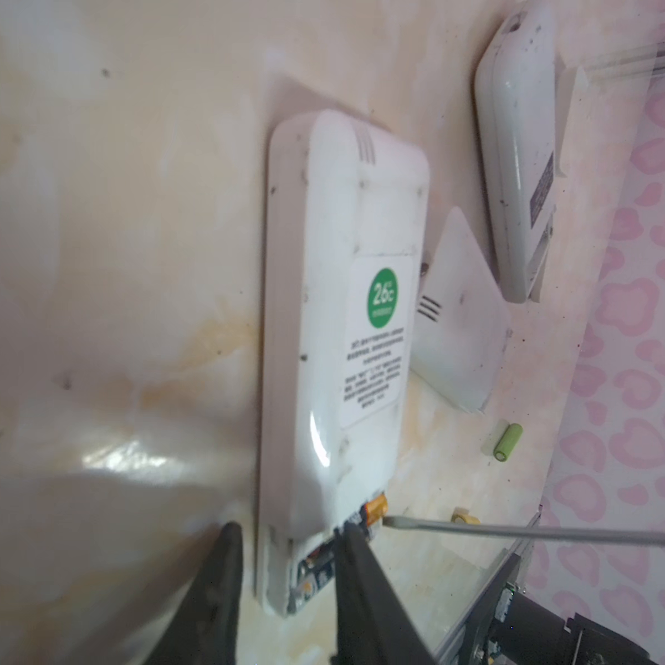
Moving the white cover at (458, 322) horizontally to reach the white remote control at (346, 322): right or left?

left

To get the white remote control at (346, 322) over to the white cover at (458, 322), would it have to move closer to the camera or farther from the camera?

farther

